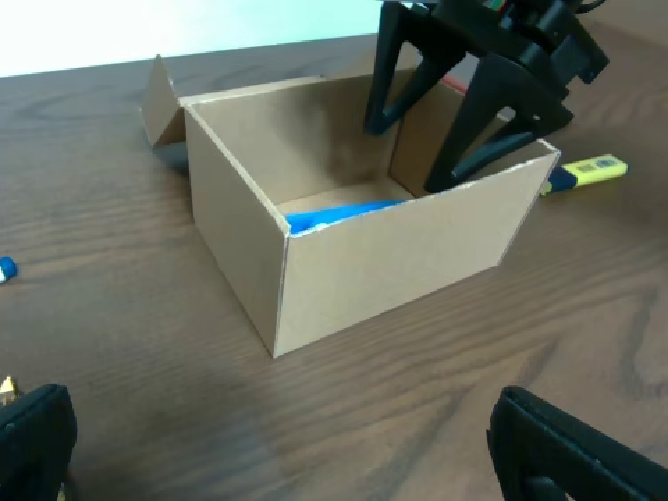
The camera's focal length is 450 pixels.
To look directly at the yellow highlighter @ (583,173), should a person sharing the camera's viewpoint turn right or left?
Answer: right
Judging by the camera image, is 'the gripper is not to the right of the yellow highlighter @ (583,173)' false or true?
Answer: true
